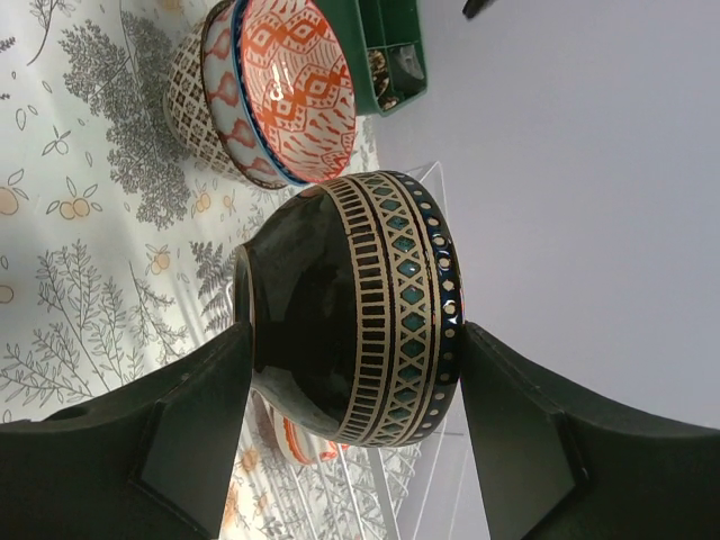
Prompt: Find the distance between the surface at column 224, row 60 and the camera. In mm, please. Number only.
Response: 229

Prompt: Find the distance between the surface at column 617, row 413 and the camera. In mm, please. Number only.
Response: 73

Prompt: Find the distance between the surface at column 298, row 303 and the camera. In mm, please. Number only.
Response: 135

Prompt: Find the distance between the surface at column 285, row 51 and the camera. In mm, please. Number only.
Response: 305

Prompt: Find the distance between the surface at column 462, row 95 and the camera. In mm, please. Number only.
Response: 607

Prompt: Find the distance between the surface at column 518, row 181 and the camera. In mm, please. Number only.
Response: 629

